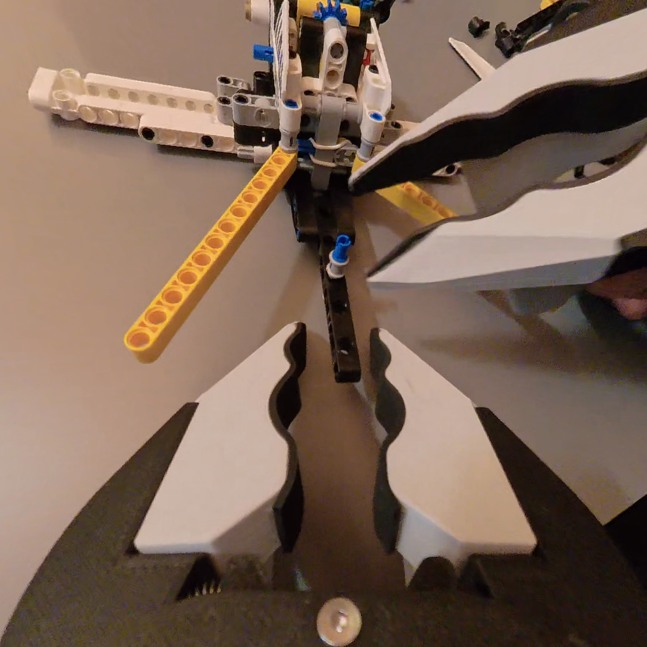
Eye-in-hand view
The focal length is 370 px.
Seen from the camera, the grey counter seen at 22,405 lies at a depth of 5 in.
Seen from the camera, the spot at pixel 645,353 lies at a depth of 7 in.
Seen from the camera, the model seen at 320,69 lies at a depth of 6 in.
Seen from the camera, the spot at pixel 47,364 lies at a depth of 5 in.
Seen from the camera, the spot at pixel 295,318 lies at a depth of 6 in.
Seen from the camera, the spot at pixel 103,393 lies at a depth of 5 in.
